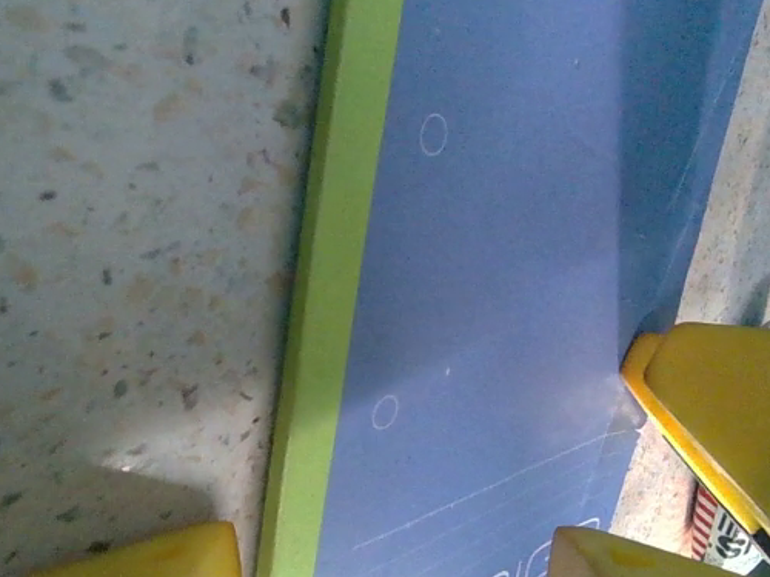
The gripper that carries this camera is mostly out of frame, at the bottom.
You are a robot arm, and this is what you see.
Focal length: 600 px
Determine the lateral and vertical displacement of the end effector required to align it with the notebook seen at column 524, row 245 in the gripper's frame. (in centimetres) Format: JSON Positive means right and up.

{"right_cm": 2.7, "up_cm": 3.3}

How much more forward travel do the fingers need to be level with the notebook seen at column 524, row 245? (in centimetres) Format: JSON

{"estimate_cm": 5.3}

